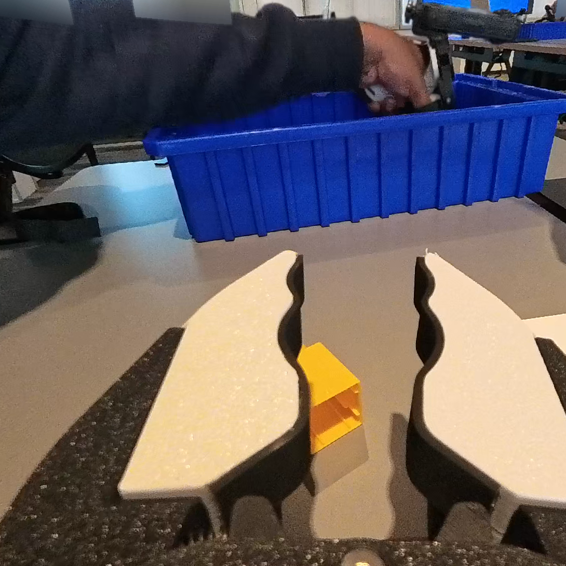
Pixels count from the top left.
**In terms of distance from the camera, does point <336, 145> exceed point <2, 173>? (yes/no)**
No.

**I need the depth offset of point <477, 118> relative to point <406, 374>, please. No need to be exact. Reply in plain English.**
My estimate is 13 cm.

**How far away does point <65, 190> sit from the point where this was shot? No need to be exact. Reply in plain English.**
It's 64 cm away.

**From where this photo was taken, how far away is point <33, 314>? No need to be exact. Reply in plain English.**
Close to 36 cm.

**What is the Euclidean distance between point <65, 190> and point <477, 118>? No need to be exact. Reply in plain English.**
55 cm or so.

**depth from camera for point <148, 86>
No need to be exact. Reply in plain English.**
Depth: 38 cm.

